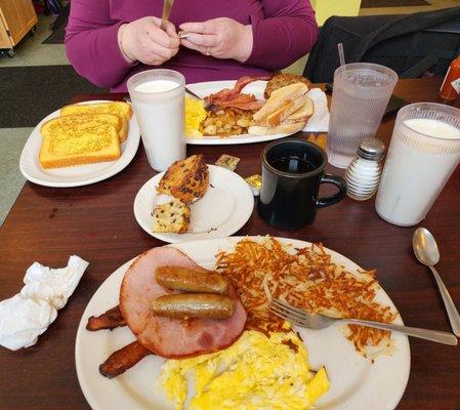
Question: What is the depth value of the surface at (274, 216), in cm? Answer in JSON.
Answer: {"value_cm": 63.0}

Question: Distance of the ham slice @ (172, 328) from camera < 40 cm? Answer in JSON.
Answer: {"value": false}

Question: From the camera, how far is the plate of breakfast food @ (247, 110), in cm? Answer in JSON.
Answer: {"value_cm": 80.2}

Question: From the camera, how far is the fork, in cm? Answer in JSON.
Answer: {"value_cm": 52.7}

